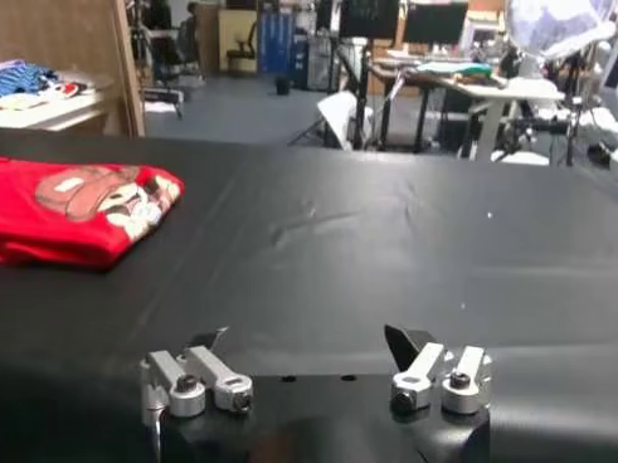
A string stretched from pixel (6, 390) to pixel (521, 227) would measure 0.54 m.
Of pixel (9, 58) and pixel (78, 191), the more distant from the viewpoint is pixel (9, 58).
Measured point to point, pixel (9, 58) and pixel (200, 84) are 4.76 m apart.
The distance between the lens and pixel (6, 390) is 0.26 m.
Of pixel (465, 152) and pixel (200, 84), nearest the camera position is pixel (465, 152).
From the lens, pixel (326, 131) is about 3.64 m away.
